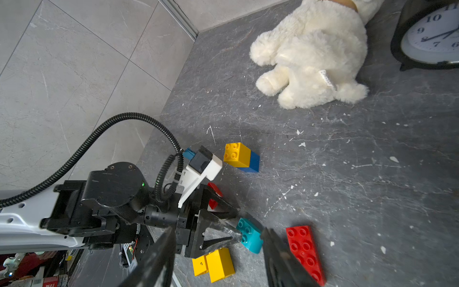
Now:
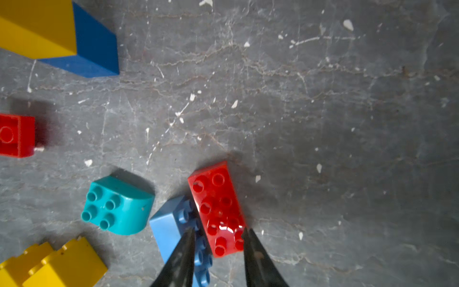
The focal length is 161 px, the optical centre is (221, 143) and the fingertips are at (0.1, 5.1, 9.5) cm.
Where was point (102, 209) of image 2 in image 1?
[243, 232]
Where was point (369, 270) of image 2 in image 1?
out of view
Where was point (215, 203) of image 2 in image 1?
[299, 246]
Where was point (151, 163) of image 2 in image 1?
[267, 217]
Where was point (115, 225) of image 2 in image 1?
[247, 242]
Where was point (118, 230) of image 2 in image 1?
[248, 246]
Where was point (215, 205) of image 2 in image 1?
[300, 247]
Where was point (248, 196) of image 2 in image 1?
[325, 254]
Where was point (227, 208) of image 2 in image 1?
[307, 251]
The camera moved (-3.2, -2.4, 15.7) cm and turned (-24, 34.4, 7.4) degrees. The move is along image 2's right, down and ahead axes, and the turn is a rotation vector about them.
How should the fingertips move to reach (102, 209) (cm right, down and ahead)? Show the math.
In image 1: (243, 232)
Lens distortion: small
With the camera's turn undone = (243, 232) rotated by (24, -34.4, -7.4) degrees = (150, 162)
Shift in x = 150 − 102 = 48 px
Pixels from centre = 150 − 221 = -71 px
Depth = (focal length × move right − pixels from centre × move ahead) ÷ shift = (161 × (-3.2) − (-71) × 15.7) ÷ 48 = (-515.2 − (-1114.7)) ÷ 48 = 599.5 ÷ 48 = 12.5 cm
Right of the camera ≈ -9.2 cm
Down from the camera ≈ 4.7 cm
Offset = (right, down, depth) − fingertips = (-9.2, 4.7, 12.5) − (0.1, 5.1, 9.5) = (-9.3, -0.4, 3.0) cm
Is that point where the fingertips would close? no
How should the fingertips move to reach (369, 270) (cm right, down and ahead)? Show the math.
In image 1: out of view, so can't triangulate
Depth by eye ≈ 13.6 cm
Right of the camera ≈ 12.6 cm
Down from the camera ≈ 10.0 cm
Offset = (right, down, depth) − fingertips = (12.6, 10.0, 13.6) − (0.1, 5.1, 9.5) = (12.5, 4.9, 4.1) cm
Is that point where the fingertips would close? no
